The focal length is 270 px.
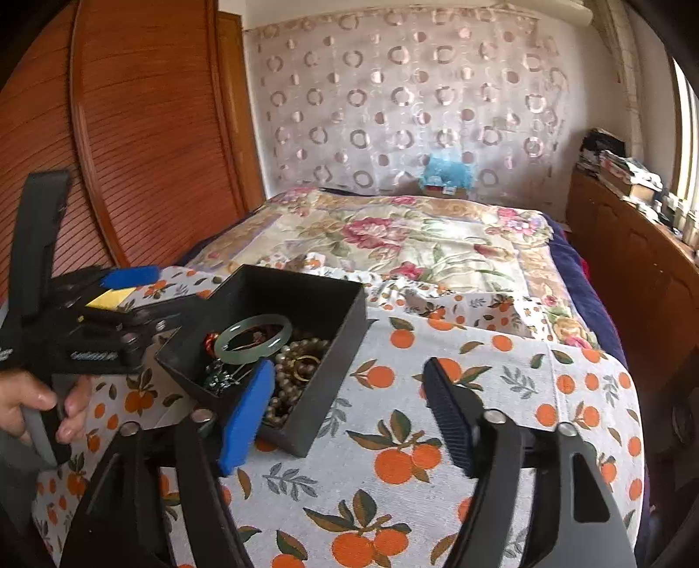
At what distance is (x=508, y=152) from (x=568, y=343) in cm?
152.5

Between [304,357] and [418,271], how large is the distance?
660 mm

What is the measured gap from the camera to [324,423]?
0.590 feet

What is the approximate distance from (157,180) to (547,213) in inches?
92.04

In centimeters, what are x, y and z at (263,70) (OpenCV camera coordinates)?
(-67.0, -177.3, 149.7)

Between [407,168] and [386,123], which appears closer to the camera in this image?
[386,123]

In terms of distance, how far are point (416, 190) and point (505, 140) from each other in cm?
77.7

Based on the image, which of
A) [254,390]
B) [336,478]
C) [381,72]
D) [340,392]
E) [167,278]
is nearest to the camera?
[254,390]

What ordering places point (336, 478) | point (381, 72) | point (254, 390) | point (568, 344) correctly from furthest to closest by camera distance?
1. point (381, 72)
2. point (568, 344)
3. point (336, 478)
4. point (254, 390)

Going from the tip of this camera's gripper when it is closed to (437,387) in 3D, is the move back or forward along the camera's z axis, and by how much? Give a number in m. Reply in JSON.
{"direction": "back", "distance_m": 0.036}

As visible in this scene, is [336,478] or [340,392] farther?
[340,392]

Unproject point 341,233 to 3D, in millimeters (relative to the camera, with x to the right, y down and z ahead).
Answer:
(-27, -236, 1033)

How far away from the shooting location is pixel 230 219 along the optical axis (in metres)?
1.215

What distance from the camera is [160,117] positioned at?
0.661 meters

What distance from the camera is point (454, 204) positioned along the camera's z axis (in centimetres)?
114.3

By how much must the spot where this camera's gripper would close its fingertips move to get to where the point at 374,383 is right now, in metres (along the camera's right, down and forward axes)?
(0.019, 0.033, 0.074)

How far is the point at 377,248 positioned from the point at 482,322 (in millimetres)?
477

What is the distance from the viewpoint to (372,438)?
168 mm

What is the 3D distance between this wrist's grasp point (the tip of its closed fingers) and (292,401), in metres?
0.056

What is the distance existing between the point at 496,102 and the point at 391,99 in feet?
2.397

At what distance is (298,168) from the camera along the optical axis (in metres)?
2.013

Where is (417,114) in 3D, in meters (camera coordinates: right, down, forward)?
(0.478, -1.237, 1.507)

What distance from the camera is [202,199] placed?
1013mm

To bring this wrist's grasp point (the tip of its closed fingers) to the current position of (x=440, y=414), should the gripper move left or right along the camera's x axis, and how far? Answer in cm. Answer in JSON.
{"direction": "right", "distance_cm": 3.3}

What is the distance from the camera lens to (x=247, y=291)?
0.255m

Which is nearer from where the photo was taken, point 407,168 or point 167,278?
point 167,278

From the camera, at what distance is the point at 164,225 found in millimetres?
840
